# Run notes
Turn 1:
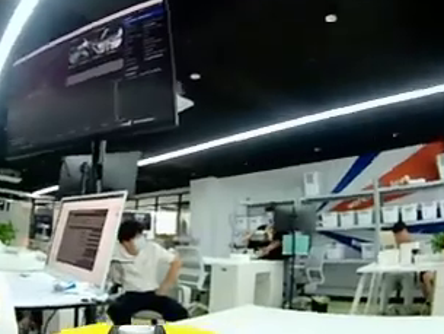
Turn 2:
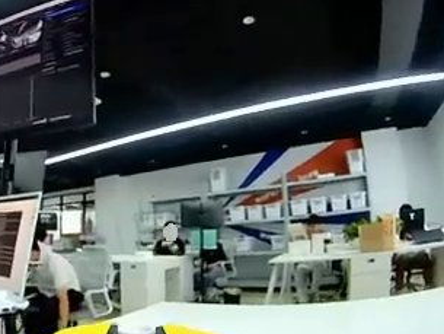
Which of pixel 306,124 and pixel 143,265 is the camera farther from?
Pixel 306,124.
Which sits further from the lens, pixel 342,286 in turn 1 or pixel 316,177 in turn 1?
Pixel 316,177 in turn 1.
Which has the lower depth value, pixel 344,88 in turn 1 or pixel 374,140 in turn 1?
Pixel 344,88 in turn 1.
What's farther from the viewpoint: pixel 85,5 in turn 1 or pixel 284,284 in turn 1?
Pixel 284,284 in turn 1.
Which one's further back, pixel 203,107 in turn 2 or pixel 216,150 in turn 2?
Pixel 216,150 in turn 2.
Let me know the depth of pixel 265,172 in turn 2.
5.39 meters.
